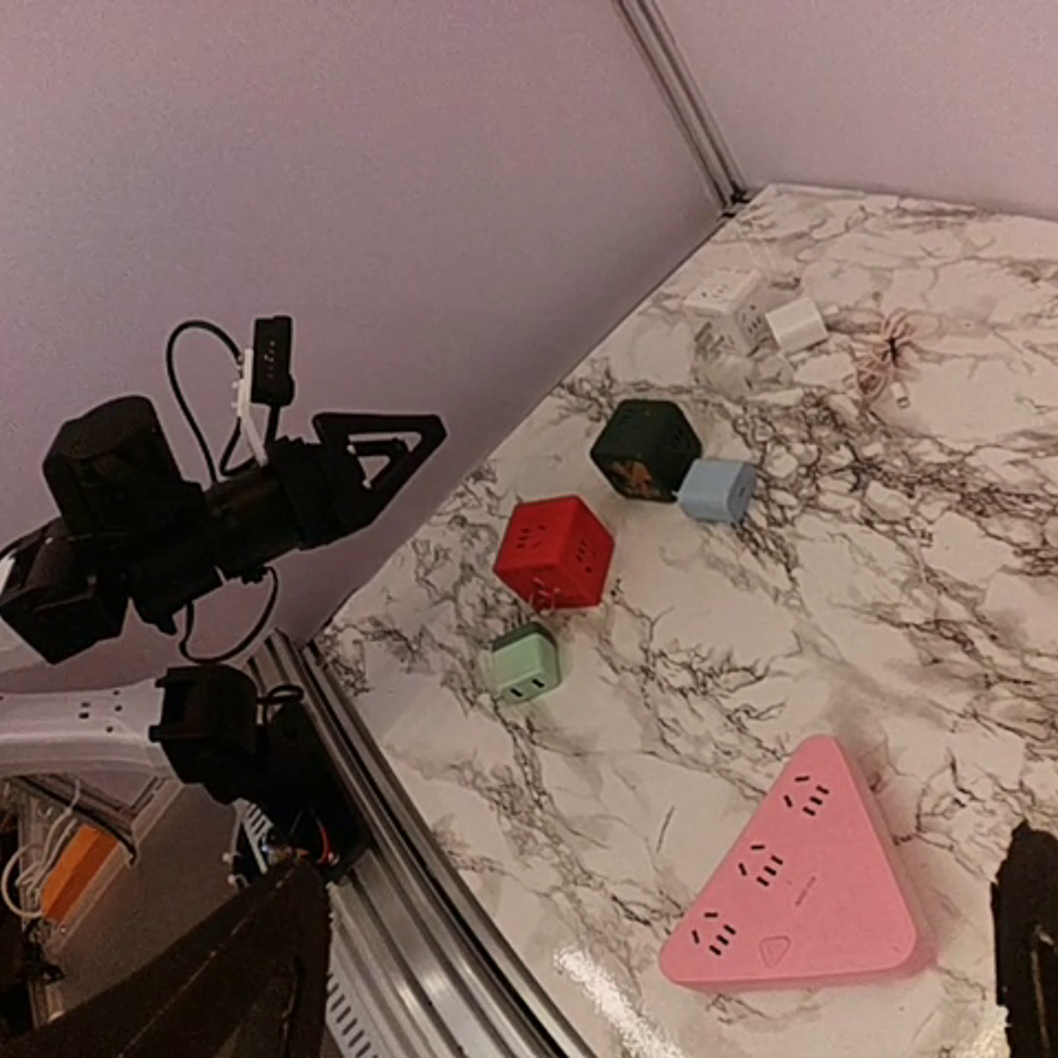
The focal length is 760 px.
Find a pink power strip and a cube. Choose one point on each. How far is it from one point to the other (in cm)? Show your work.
Pink power strip: at (801, 909), depth ≈ 31.9 cm
Cube: at (644, 452), depth ≈ 54.1 cm
Difference across the image ≈ 24.1 cm
Depth difference = 54.1 - 31.9 = 22.2 cm
Total distance = sqrt(difference across the image^2 + depth difference^2) = sqrt(24.1^2 + 22.2^2) = 32.8 cm
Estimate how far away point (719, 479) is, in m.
0.530
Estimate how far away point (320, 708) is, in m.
0.626
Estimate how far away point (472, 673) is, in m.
0.568
